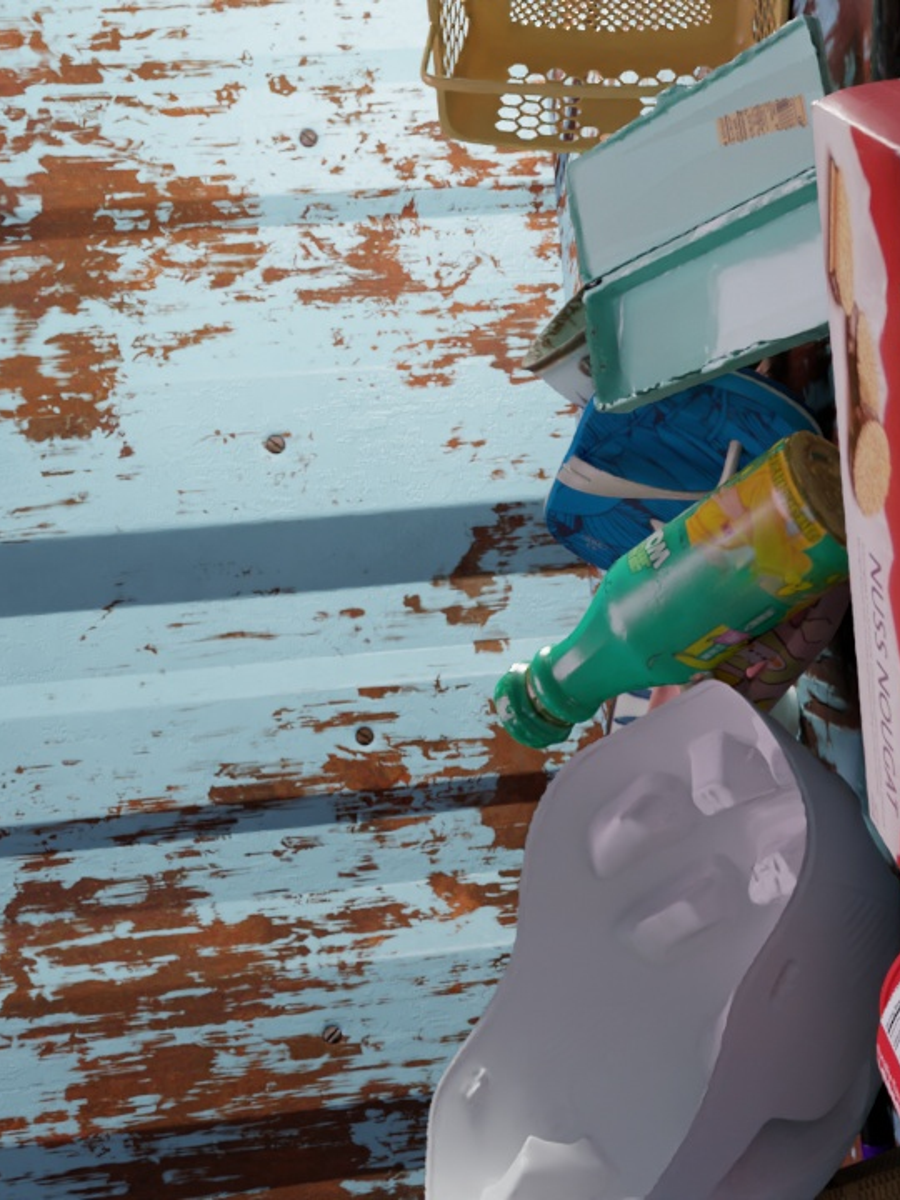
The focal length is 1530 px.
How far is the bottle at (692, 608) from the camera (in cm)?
71.5
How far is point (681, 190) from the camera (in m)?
0.706
